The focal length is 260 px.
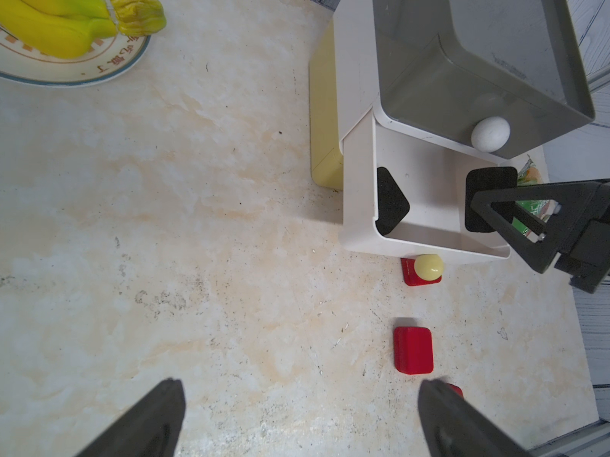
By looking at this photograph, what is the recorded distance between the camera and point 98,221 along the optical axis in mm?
243

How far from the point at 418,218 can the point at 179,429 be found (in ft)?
1.01

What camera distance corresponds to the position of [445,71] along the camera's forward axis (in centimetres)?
19.8

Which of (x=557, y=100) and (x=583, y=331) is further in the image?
(x=583, y=331)

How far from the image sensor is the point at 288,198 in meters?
0.34

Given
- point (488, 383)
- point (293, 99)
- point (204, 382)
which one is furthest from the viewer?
point (488, 383)

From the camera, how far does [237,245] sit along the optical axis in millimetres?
298

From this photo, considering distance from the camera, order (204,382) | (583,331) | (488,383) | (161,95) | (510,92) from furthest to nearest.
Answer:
(583,331) > (488,383) > (161,95) > (204,382) > (510,92)

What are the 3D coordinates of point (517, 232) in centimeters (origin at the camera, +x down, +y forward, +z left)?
(0.3, 22.0, -17.4)

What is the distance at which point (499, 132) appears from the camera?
0.774 ft

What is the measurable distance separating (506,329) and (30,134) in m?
0.72

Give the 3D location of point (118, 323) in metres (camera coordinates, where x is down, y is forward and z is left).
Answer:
(0.085, 0.231, 0.178)

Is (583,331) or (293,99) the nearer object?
(293,99)

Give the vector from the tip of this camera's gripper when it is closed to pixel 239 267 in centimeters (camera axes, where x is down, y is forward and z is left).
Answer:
(-1.1, 20.1, 7.2)

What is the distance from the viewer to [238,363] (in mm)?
269

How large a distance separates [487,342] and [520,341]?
0.333ft

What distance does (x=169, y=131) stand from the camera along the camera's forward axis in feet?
0.96

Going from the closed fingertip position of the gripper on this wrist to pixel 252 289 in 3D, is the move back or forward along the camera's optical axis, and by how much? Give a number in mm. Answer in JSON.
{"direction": "forward", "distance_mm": 202}

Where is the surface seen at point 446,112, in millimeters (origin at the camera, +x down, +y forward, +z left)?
(-94, 235, -122)

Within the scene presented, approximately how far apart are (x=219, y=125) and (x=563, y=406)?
0.78 m

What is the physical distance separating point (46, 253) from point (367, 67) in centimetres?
34.8

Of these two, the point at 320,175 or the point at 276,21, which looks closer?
the point at 320,175

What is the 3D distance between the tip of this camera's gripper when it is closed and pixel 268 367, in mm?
215

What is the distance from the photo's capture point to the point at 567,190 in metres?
0.19

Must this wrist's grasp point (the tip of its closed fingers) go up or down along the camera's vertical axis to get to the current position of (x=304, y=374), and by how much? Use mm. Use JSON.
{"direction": "down", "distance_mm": 109}

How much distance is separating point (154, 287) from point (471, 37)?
333mm

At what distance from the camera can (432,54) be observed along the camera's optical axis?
0.665 feet
